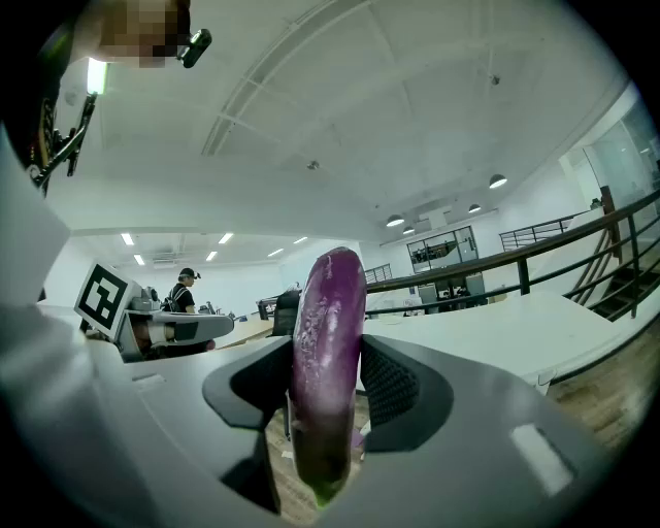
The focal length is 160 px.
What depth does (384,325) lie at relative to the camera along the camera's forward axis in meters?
0.953

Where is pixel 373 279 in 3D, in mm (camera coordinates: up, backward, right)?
(-753, -6463, 1850)

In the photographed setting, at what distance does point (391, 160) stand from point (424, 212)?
3.812 m

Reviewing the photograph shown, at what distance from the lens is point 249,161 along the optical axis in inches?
94.29

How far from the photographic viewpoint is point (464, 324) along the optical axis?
624 millimetres

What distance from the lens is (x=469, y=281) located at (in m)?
6.179

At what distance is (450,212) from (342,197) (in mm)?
5315

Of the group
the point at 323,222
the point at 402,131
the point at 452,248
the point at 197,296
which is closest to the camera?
the point at 402,131

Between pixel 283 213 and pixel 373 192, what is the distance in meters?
2.904

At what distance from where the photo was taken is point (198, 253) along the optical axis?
5449 millimetres

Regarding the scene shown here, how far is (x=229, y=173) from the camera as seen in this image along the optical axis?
237.1 centimetres

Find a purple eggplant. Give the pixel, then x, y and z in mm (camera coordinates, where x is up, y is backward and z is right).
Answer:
(328, 340), at (-42, -77, -1)

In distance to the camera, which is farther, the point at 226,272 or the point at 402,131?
the point at 226,272

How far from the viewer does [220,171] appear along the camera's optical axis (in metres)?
2.250

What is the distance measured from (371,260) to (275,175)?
5075 millimetres

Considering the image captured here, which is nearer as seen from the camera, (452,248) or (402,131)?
(402,131)

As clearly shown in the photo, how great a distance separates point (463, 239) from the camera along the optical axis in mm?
6154

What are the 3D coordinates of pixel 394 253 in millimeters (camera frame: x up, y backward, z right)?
(466, -7607, 3271)
